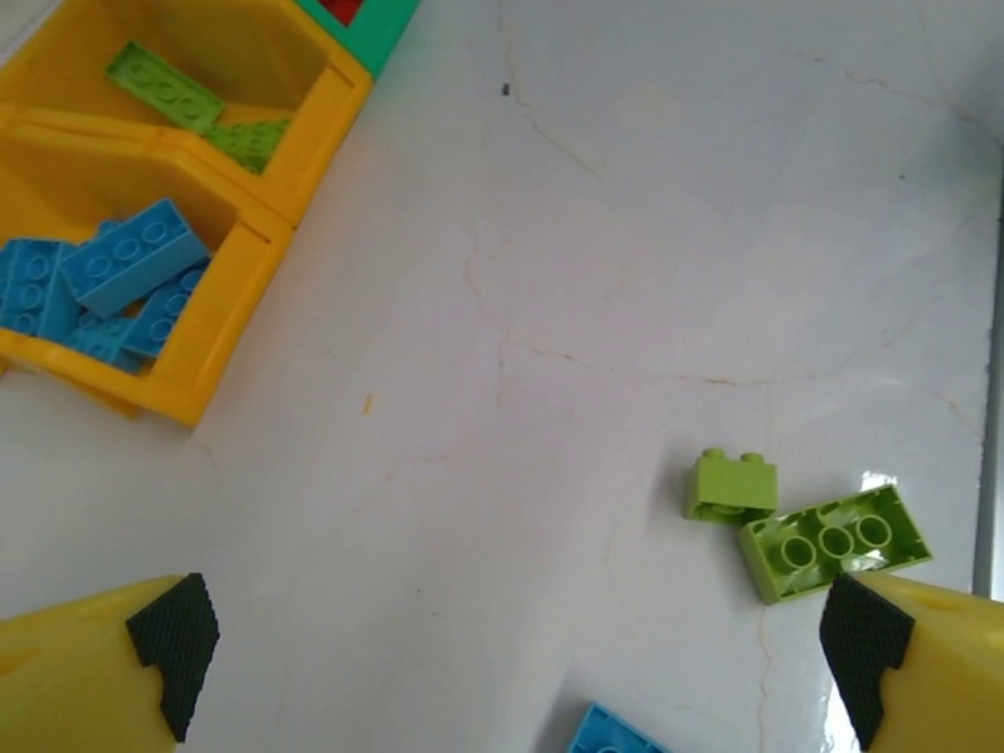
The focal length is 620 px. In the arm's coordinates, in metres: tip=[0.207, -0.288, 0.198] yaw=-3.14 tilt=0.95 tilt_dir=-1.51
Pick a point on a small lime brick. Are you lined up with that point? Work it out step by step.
Small lime brick: pixel (730, 483)
Spot straight below the gripper: (552, 671)
Error right in the image ≈ 0.076 m
Error up in the image ≈ 0.067 m
Image right, in the arm's axes = (cos(yaw), sin(yaw)) = (cos(-3.14), sin(-3.14)) = (-1.000, -0.002)
Image up, in the arm's axes = (-sin(yaw), cos(yaw)) = (0.002, -1.000)
Move = error right · image right + error up · image up = 0.076 · (-1.000, -0.002) + 0.067 · (0.002, -1.000) = (-0.076, -0.067) m
Target = tip + move = (0.207, -0.288) + (-0.076, -0.067) = (0.131, -0.355) m
Length of the move = √((-0.076)² + (-0.067)²) = 0.101 m
Lined up (within 0.02 m)? 0.101 ≥ 0.02, so no
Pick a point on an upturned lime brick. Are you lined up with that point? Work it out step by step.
Upturned lime brick: pixel (832, 542)
Spot straight below the gripper: (552, 671)
Error right in the image ≈ 0.117 m
Error up in the image ≈ 0.046 m
Image right, in the arm's axes = (cos(yaw), sin(yaw)) = (cos(-3.14), sin(-3.14)) = (-1.000, -0.002)
Image up, in the arm's axes = (-sin(yaw), cos(yaw)) = (0.002, -1.000)
Move = error right · image right + error up · image up = 0.117 · (-1.000, -0.002) + 0.046 · (0.002, -1.000) = (-0.117, -0.046) m
Target = tip + move = (0.207, -0.288) + (-0.117, -0.046) = (0.090, -0.334) m
Length of the move = √((-0.117)² + (-0.046)²) = 0.126 m
Lined up (within 0.02 m)? 0.126 ≥ 0.02, so no
